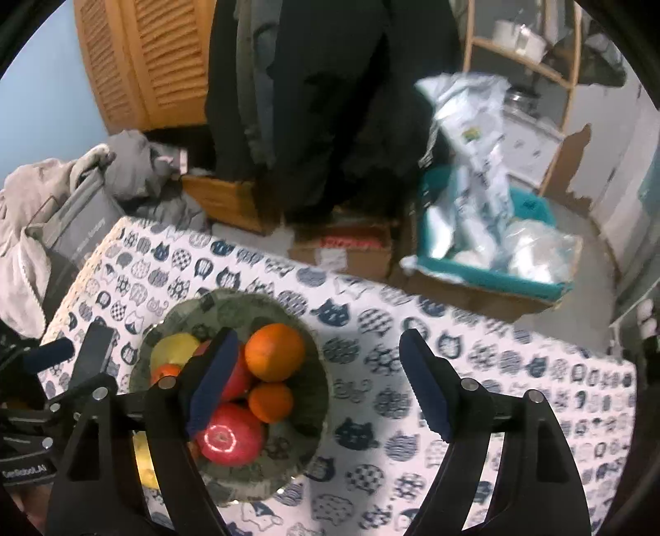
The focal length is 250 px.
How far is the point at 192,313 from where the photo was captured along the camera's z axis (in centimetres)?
32.0

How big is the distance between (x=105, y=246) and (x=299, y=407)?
1.583 feet

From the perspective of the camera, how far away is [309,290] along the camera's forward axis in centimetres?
32.3

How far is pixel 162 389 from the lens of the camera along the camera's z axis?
0.217 ft

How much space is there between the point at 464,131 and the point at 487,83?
13.8 centimetres

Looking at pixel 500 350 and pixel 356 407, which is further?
pixel 500 350

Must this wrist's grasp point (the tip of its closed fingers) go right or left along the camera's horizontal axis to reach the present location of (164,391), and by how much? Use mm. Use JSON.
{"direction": "left", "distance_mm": 52}

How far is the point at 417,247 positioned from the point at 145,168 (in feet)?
2.461

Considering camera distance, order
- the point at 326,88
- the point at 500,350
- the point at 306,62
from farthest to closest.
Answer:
the point at 326,88 → the point at 306,62 → the point at 500,350

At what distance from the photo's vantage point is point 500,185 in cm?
42.0

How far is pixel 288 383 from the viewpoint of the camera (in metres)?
0.252

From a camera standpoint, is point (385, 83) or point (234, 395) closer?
point (234, 395)

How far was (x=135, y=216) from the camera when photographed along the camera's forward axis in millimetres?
651

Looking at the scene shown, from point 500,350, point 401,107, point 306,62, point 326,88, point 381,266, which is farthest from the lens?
point 381,266

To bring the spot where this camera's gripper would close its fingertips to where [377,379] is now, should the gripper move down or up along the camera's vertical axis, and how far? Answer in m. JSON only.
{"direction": "down", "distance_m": 0.081}

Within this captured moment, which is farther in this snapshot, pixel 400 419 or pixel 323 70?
pixel 323 70

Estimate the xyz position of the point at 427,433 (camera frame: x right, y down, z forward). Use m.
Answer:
(0.117, 0.180, 0.214)

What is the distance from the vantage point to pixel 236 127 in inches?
17.66

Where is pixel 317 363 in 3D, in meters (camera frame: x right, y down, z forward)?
(-0.001, 0.094, 0.235)

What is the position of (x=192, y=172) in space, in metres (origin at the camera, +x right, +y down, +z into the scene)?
(-0.457, -0.340, 0.798)

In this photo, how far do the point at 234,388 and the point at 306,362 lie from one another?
79 millimetres

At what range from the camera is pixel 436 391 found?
0.240ft

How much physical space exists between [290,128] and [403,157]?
0.212 meters

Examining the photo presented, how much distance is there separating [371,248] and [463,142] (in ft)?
1.191

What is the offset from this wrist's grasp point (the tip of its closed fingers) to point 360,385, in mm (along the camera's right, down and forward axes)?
(42, 87, 113)

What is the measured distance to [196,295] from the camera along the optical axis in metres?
0.337

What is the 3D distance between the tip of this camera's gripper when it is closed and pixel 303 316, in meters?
0.185
